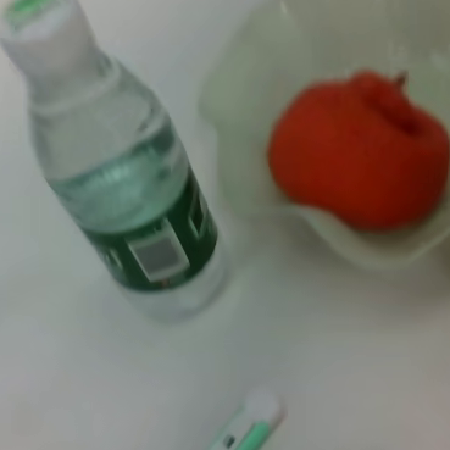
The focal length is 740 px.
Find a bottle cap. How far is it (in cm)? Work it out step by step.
Location: (44, 31)
Endpoints: (7, 53), (84, 14)
Span in pixels = √((84 − 7)² + (53 − 14)²) = 86 px
Real span ≈ 3.1 cm
Depth = focal length × real span ÷ span in pixels = 740 × 3.1 ÷ 86 = 26.7 cm
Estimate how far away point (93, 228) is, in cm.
31.8
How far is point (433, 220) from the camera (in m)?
0.36
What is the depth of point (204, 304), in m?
0.37
